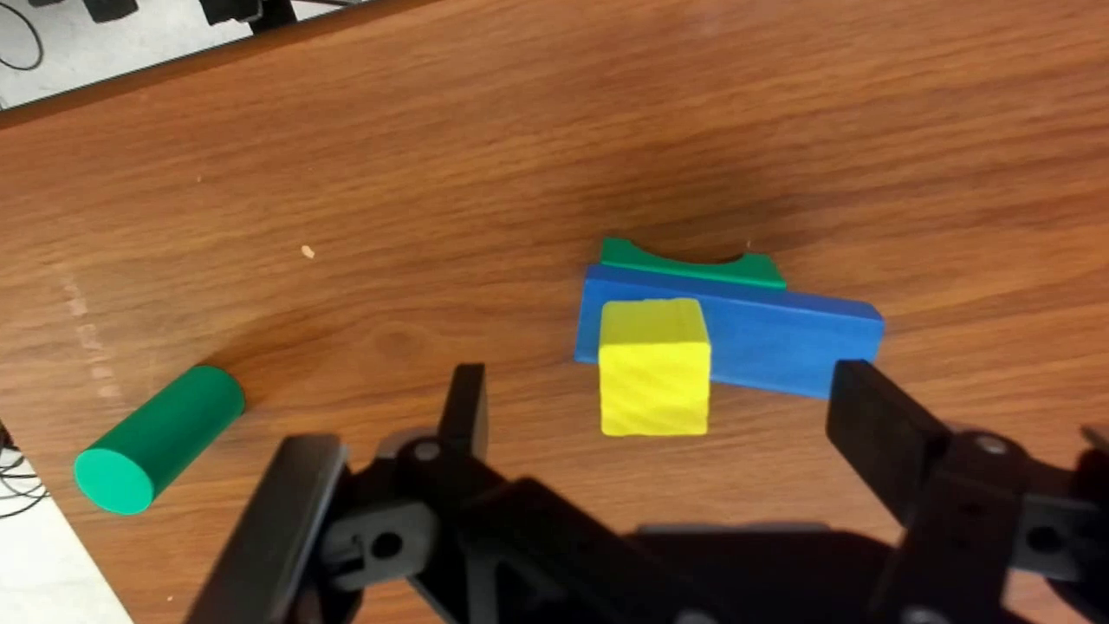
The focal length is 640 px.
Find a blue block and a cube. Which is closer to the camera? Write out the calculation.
Blue block: at (775, 341), depth ≈ 18.9 cm
Cube: at (657, 386), depth ≈ 16.3 cm
Depths: 16.3 < 18.9
Closer to the camera: cube
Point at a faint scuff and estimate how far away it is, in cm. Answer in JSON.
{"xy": [89, 338], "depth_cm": 27.6}
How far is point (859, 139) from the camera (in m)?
0.202
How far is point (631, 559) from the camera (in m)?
0.080
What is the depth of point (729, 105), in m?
0.203
